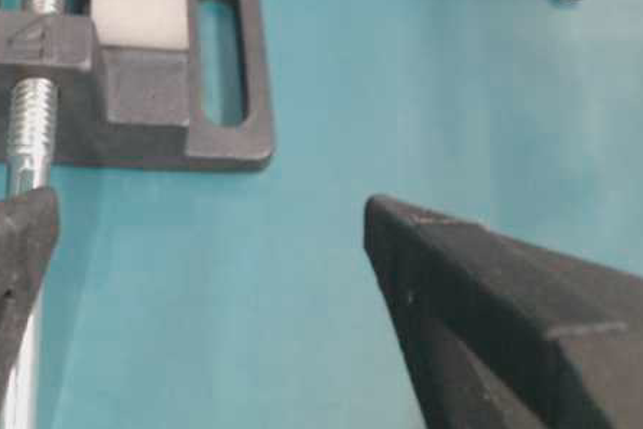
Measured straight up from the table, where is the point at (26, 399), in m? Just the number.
0.033
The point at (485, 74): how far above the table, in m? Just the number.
0.000
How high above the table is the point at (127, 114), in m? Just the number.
0.029
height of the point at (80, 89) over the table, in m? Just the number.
0.045
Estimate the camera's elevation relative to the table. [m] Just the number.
0.278
